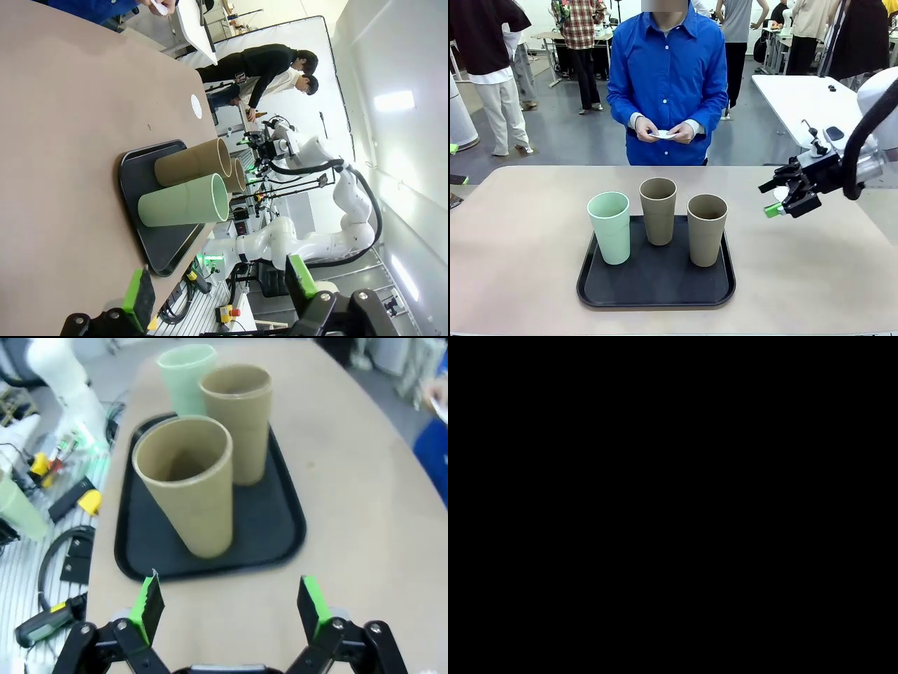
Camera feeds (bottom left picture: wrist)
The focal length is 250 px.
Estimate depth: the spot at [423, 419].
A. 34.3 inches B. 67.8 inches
B
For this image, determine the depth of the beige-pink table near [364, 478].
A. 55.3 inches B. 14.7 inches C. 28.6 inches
B
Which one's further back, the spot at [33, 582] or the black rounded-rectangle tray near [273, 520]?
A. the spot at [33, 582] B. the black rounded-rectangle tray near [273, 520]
A
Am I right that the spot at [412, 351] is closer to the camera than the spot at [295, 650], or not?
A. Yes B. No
B
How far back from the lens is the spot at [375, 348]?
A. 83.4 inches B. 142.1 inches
A
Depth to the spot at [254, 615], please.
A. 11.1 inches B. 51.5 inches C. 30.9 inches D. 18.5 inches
A
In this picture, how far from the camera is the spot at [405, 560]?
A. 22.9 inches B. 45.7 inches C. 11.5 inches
C
